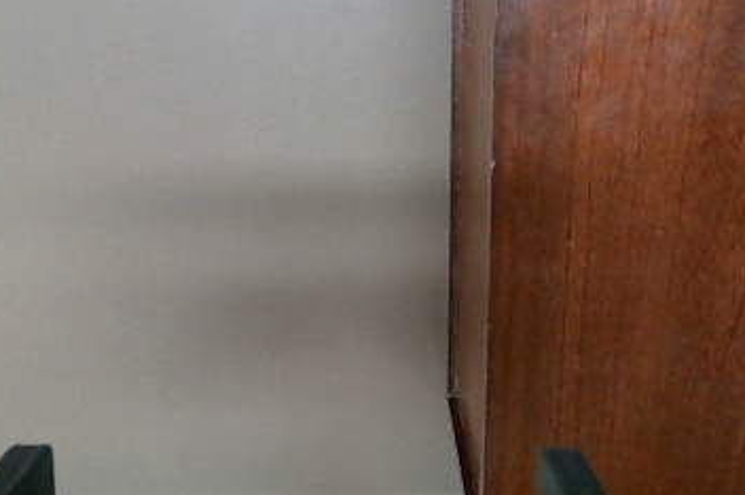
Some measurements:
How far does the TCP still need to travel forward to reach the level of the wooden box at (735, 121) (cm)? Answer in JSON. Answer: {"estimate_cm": 21.1}
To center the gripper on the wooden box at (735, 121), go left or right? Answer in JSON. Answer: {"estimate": "right"}
